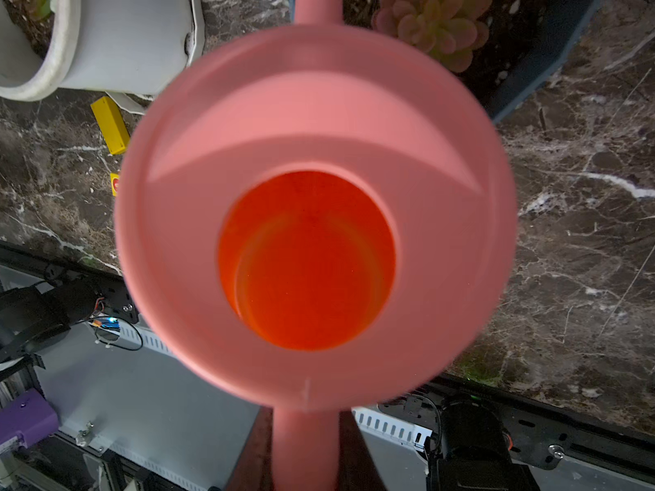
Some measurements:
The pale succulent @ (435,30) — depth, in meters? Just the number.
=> 0.161
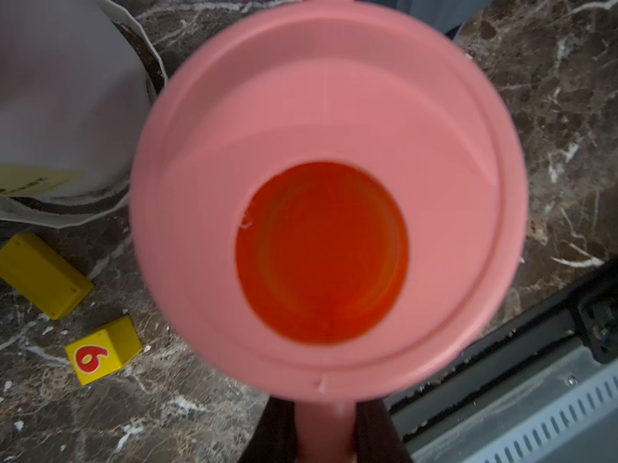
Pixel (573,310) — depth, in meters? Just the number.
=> 0.238
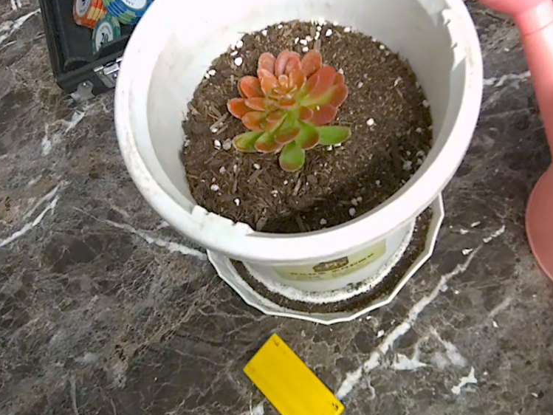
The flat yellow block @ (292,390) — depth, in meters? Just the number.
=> 0.297
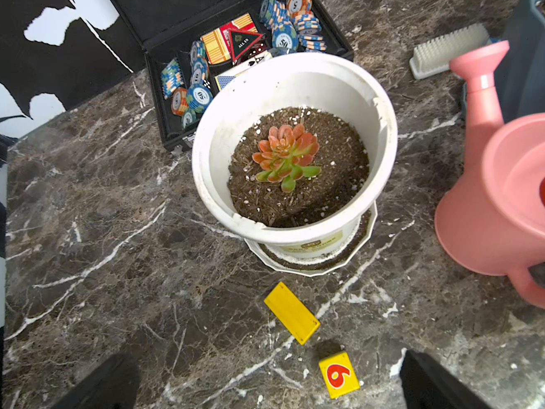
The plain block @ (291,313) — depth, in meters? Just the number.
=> 0.297
